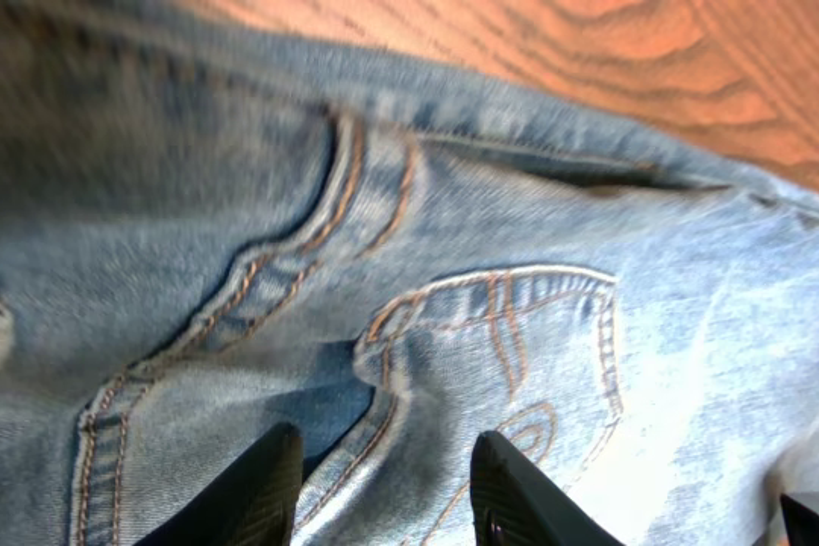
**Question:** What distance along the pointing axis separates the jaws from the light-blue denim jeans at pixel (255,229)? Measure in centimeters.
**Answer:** 5.0 cm.

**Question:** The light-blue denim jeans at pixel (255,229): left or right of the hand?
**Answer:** Left.

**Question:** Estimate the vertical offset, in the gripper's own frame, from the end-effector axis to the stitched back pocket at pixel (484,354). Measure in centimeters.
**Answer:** 3.1 cm down.

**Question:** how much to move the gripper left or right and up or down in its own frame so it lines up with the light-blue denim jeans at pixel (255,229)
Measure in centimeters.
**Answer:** 3.4 cm left / 2.6 cm up.

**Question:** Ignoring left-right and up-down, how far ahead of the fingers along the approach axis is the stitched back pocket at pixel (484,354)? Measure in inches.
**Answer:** 2.9 in.

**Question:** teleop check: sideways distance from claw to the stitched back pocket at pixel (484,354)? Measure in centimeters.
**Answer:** 3.4 cm right.

